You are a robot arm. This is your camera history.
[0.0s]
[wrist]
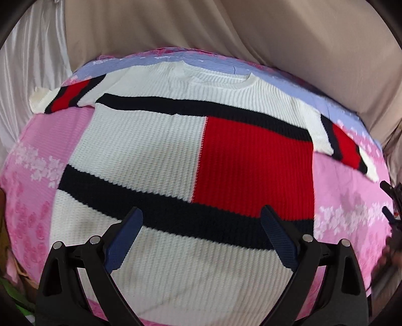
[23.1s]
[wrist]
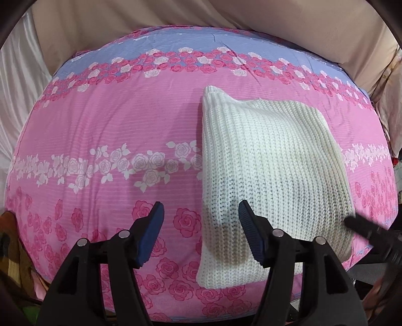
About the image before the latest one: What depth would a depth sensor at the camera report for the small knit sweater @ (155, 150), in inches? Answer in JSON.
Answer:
{"result_in": 9.6}
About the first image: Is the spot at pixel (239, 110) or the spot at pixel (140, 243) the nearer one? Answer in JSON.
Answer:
{"result": "spot at pixel (140, 243)"}
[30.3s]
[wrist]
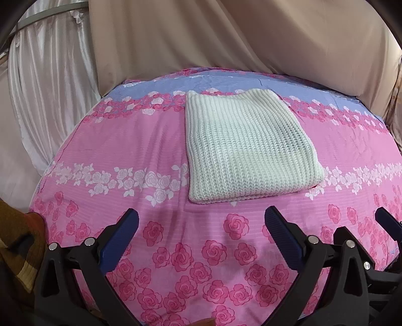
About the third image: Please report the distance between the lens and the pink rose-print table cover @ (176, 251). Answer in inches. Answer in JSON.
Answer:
{"result_in": 7.1}
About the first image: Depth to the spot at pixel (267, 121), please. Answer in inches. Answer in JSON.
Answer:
{"result_in": 11.9}
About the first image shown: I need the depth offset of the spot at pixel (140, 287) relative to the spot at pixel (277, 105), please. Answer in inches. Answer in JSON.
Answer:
{"result_in": -8.0}
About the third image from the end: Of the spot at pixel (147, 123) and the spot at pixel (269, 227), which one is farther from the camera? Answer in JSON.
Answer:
{"result": "spot at pixel (147, 123)"}
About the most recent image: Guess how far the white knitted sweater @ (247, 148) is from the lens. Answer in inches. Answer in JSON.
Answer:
{"result_in": 8.5}
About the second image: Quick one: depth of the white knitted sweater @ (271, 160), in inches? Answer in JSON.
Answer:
{"result_in": 5.7}
